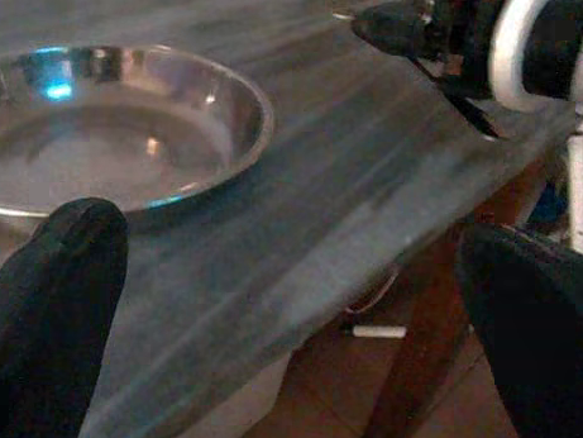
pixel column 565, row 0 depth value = 0.224 m
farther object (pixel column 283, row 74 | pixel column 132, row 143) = Pixel column 283, row 74
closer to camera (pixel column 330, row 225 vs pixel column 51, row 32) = Pixel column 330, row 225
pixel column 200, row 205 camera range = 0.212 m
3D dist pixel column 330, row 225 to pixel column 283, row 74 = 0.150 m
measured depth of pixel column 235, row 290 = 0.180 m
